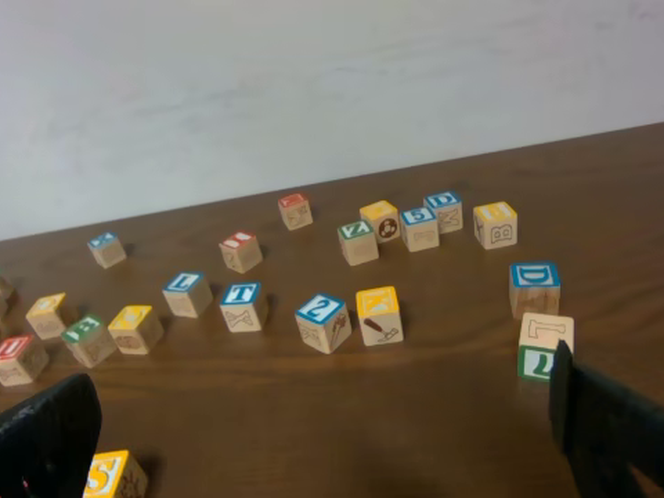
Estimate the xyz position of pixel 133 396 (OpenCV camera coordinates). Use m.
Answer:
(-0.155, 0.115, 0.345)

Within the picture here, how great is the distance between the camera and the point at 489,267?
0.397m

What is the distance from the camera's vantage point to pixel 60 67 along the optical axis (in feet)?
1.805

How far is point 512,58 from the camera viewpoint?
1.776 ft

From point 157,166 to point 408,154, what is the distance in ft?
1.140

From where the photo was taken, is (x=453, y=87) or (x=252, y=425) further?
(x=453, y=87)

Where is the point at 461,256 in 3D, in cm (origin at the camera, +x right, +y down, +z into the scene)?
(11.9, 0.7, 41.9)

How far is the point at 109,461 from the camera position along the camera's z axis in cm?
26.1

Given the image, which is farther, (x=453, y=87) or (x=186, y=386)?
(x=453, y=87)

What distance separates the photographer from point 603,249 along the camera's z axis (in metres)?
0.388

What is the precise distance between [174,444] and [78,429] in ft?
0.803

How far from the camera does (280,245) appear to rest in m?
0.502

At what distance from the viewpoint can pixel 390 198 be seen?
21.48 inches

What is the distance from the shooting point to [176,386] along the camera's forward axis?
345 millimetres

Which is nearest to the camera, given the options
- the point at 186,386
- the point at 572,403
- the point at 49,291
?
the point at 572,403

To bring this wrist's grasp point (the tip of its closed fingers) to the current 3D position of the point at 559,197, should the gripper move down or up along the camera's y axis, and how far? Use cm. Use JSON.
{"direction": "up", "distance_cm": 8.9}

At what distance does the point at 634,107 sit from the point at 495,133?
0.169 metres

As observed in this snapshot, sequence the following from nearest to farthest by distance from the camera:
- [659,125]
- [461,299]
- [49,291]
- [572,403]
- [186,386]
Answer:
[572,403] → [186,386] → [461,299] → [49,291] → [659,125]

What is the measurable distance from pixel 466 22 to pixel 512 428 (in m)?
0.451

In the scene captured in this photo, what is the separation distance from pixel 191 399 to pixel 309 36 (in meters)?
0.423

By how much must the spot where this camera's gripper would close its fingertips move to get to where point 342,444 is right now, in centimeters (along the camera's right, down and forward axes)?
(0.9, 8.6, 18.2)

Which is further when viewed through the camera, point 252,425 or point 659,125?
point 659,125

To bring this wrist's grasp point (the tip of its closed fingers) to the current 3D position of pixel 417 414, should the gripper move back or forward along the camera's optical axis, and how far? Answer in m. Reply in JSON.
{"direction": "forward", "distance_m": 0.191}

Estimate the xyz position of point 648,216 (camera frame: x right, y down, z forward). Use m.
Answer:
(0.289, -0.030, 0.416)

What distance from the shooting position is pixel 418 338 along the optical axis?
13.45 inches

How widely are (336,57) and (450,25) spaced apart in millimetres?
136

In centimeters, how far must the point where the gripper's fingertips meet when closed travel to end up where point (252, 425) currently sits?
22.9
